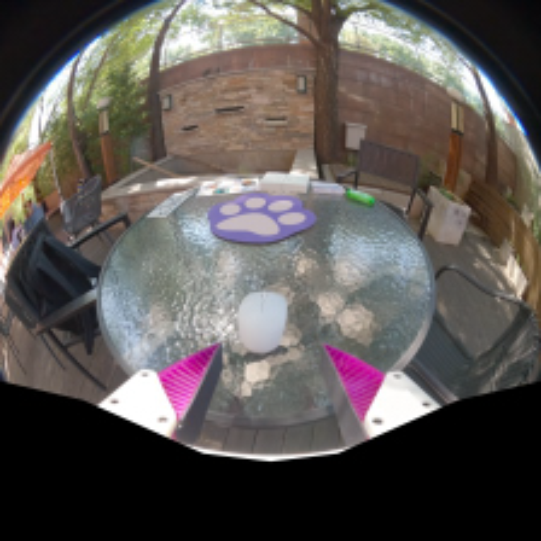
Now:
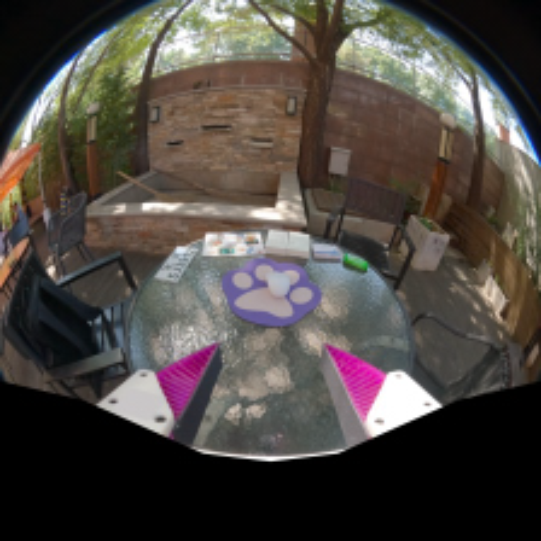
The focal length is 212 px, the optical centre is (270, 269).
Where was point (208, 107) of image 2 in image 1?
[220, 91]
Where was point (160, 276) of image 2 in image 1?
[152, 215]
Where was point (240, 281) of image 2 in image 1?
[227, 210]
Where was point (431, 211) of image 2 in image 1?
[450, 183]
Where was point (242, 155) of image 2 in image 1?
[258, 134]
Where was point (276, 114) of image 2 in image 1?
[287, 93]
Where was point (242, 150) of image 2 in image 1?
[257, 130]
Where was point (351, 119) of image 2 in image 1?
[363, 96]
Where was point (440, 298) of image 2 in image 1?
[464, 272]
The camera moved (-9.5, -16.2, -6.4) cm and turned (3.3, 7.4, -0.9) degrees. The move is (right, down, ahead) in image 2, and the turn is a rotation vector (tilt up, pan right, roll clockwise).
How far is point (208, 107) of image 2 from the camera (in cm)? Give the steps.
In image 1: (220, 91)
Lens distortion: too large to triangulate
Depth by eye ≈ 237.4 cm
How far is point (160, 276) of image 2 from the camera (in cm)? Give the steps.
In image 1: (152, 215)
Lens distortion: too large to triangulate
Depth by eye ≈ 57.7 cm
